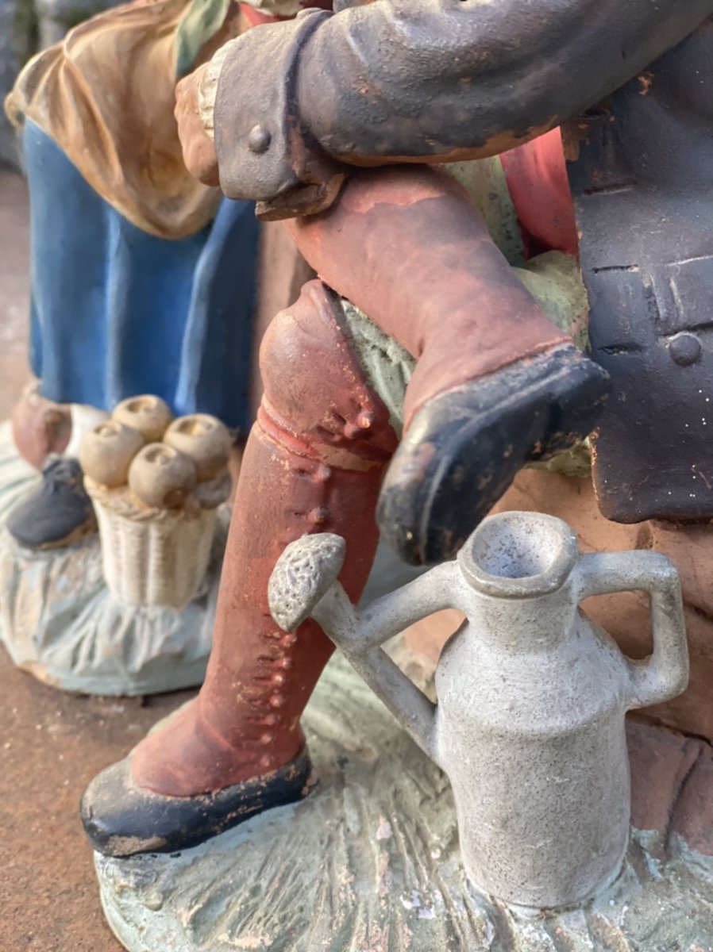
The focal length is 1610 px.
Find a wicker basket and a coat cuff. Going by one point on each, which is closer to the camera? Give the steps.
Wicker basket: pixel (152, 547), depth ≈ 40.8 cm
Coat cuff: pixel (271, 123), depth ≈ 27.4 cm
Depths: 27.4 < 40.8
Answer: coat cuff
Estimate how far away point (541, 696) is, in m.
0.294
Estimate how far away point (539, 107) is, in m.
0.268
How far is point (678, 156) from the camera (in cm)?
28.7
